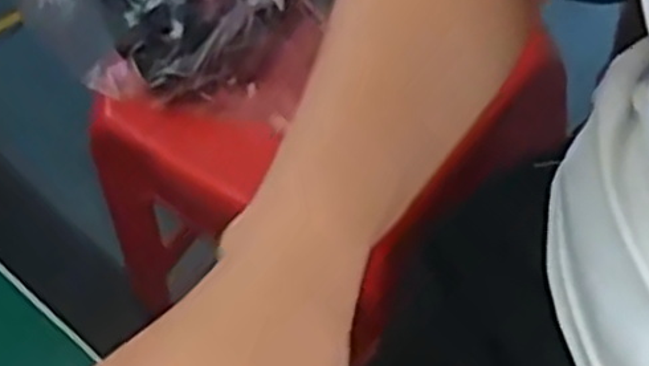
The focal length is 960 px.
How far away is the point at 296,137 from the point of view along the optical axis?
32.9 cm

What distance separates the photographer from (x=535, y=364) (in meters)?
0.427

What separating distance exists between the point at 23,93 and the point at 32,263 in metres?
0.247

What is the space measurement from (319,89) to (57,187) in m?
0.954

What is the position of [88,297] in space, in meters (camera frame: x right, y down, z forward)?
(-0.297, 0.145, 1.199)

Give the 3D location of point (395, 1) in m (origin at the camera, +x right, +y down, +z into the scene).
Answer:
(0.027, -0.068, 0.371)

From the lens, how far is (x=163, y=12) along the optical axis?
26.38 inches

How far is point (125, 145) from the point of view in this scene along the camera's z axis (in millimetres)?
770

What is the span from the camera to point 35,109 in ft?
4.209

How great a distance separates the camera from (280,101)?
29.05 inches

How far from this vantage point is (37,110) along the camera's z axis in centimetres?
128.3

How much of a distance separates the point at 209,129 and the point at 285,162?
412mm

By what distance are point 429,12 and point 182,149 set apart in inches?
14.80

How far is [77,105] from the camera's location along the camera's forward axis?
1.293 metres

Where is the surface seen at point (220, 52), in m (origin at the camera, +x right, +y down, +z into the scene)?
(-0.073, -0.091, 0.691)

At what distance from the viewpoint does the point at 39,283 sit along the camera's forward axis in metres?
1.184

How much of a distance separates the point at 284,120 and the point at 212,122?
0.055 m
